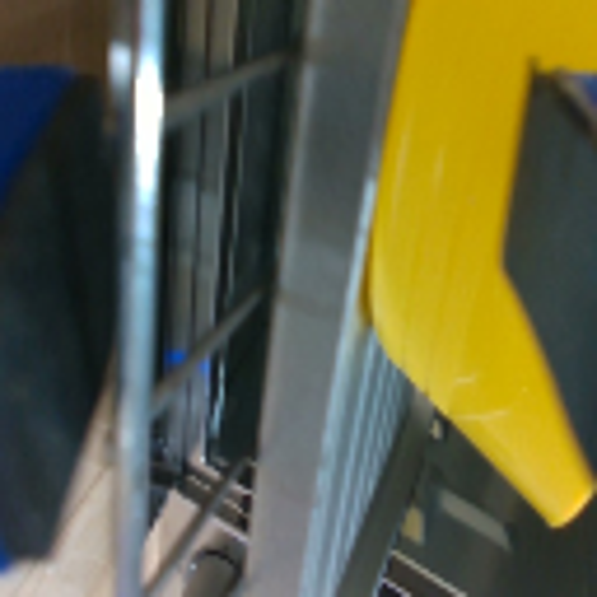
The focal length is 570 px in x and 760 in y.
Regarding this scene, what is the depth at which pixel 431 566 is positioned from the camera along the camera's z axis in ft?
0.819

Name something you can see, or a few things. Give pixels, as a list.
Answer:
- yellow dish (468, 258)
- baking sheet (212, 314)

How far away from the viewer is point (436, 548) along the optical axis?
25.5 cm

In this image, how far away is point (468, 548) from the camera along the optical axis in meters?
0.259

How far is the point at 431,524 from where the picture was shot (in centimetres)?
26.0

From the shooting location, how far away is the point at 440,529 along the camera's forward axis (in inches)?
10.26
